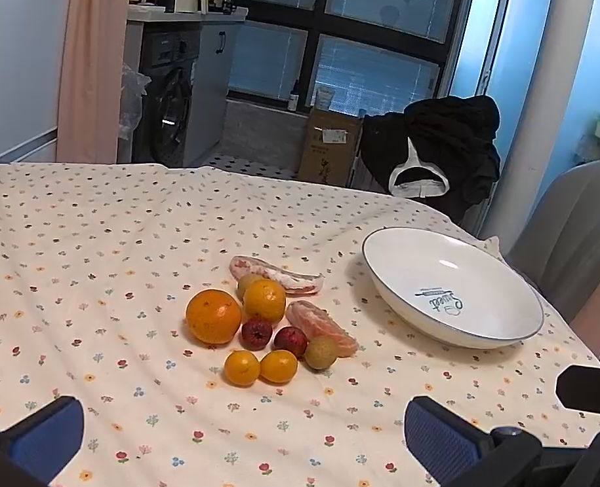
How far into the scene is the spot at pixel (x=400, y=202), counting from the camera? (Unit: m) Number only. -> 0.768
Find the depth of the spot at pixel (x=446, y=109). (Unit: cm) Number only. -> 142.6
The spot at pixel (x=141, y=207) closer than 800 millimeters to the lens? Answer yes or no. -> Yes.
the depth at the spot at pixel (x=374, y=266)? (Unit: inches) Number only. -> 19.6
